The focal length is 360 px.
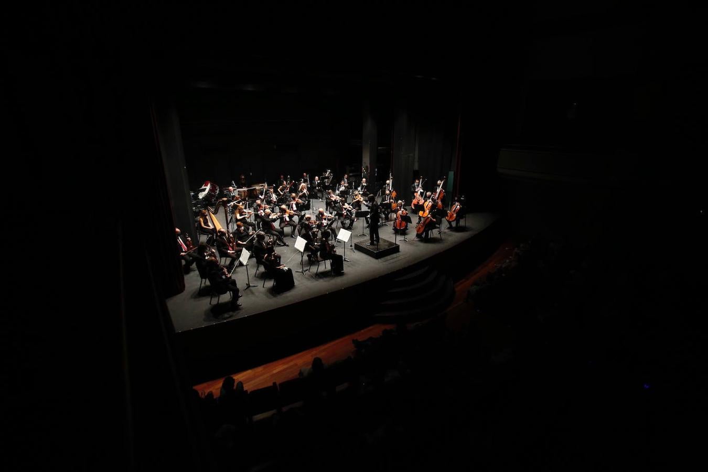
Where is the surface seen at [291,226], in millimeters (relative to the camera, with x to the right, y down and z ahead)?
(-1777, -275, 10227)

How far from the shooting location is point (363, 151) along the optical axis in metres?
14.4

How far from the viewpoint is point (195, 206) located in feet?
38.9

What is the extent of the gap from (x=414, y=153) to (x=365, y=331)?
8568 mm

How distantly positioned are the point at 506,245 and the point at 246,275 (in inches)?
333

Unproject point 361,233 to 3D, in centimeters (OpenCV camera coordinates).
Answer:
(21, -8, 1019)

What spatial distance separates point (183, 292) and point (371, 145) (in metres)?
9.55

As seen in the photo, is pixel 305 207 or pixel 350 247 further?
pixel 305 207

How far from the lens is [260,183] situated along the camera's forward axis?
1539 centimetres

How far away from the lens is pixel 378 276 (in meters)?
7.25

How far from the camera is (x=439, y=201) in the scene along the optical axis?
11.0 m

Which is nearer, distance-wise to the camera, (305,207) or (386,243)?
(386,243)

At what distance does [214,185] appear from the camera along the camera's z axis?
39.3 feet

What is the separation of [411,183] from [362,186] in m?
2.59

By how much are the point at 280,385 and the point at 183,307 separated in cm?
350

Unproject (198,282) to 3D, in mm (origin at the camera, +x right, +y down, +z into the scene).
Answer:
(-3106, 927, 7207)

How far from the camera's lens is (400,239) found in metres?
9.62

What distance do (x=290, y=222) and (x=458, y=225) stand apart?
15.7 feet

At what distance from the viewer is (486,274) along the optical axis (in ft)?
30.7

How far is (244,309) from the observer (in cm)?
598
